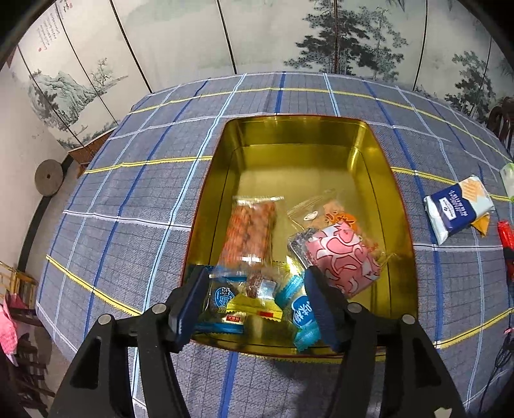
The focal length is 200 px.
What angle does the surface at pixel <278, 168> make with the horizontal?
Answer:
1°.
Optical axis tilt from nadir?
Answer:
33°.
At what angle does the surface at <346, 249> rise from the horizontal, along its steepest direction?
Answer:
5°.
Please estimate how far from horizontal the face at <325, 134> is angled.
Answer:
90°.
